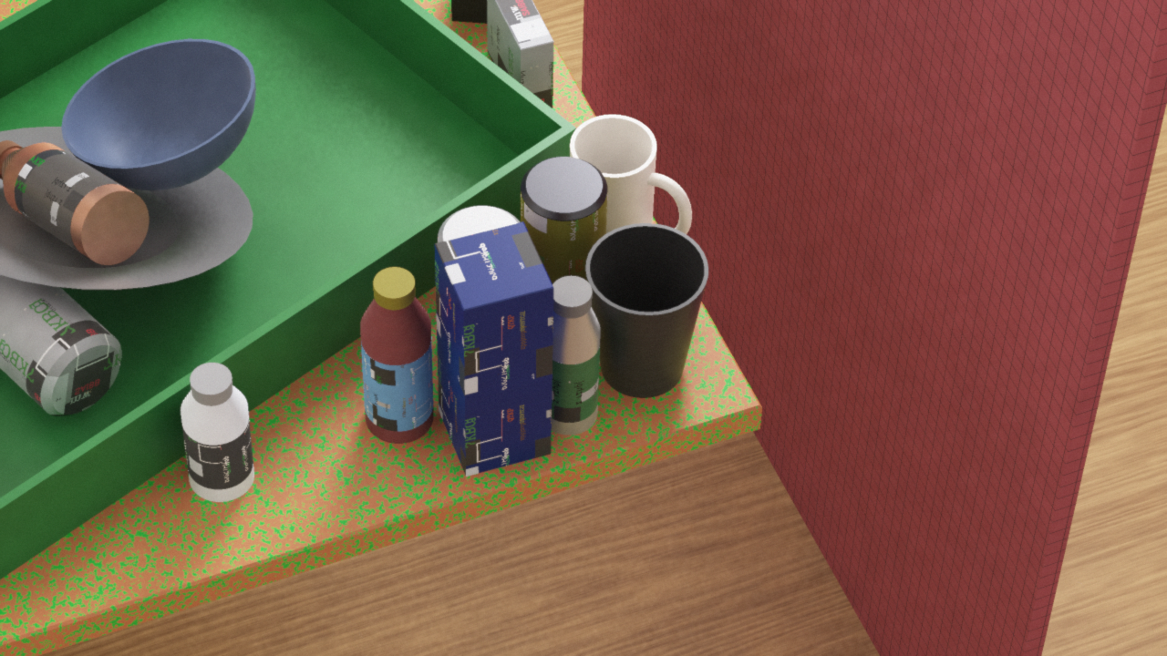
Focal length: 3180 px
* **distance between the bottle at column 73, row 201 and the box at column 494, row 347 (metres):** 0.35
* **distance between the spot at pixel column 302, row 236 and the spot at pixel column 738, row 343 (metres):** 0.94
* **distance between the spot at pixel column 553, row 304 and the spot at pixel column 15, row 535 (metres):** 0.42
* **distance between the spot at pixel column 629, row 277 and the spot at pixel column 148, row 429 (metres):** 0.38
